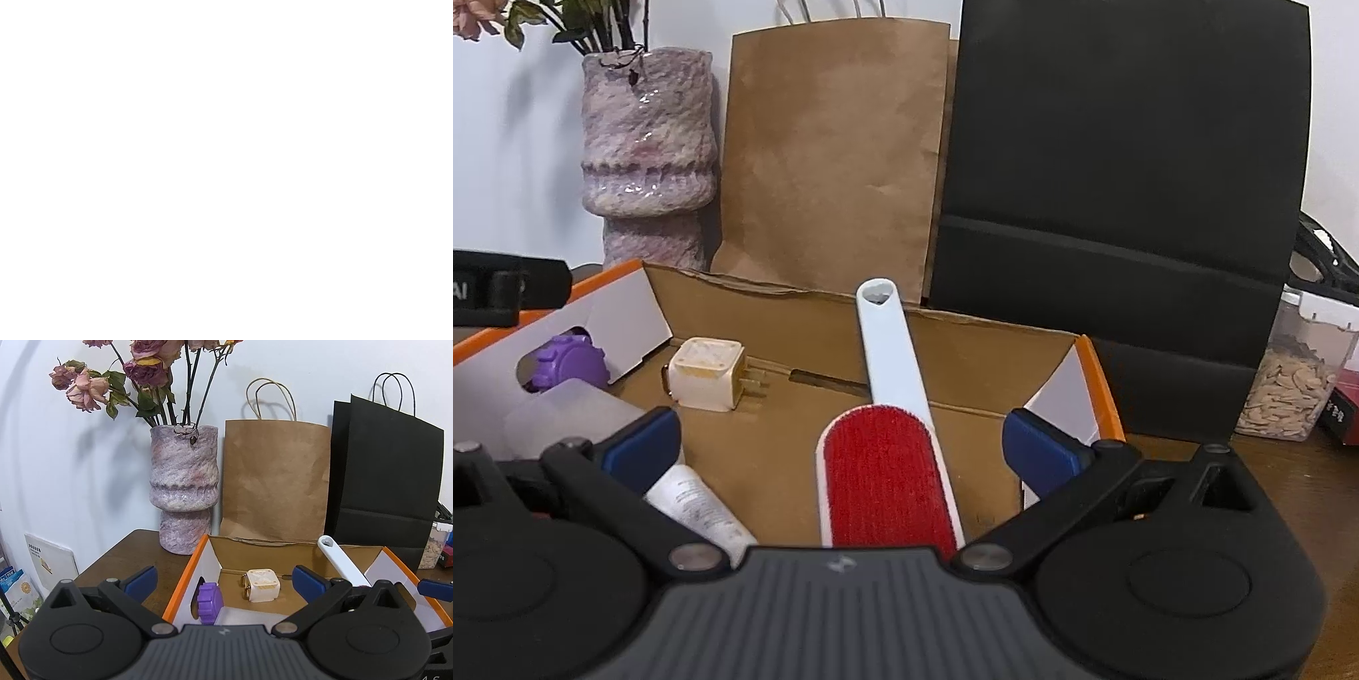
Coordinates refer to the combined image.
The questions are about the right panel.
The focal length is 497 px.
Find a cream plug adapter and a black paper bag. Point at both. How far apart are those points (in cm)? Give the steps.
Cream plug adapter: pixel (709, 373), depth: about 29.9 cm
Black paper bag: pixel (1122, 154), depth: about 26.6 cm
Difference in the image plane: about 29.2 cm
Depth difference = 29.9 - 26.6 = 3.3 cm
Straight-line distance = sqrt(difference in the image plane^2 + depth difference^2) = sqrt(29.2^2 + 3.3^2) = 29.4 cm
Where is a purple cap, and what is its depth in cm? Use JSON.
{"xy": [565, 359], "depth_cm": 26.1}
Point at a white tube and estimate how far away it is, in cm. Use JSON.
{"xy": [700, 506], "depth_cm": 19.4}
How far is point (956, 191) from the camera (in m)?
0.311
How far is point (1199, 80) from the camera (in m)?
0.230
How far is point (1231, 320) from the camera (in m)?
0.261
